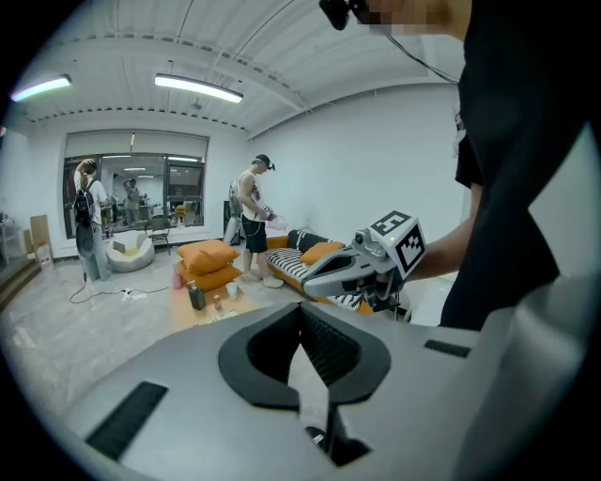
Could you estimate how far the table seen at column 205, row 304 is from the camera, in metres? 0.742 m.
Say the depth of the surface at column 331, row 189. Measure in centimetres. 189.9 cm.
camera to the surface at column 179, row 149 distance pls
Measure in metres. 2.352 m.
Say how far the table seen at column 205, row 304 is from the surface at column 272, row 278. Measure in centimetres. 107.1 cm.
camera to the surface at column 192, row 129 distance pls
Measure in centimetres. 226.6 cm.
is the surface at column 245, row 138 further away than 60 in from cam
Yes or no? Yes.
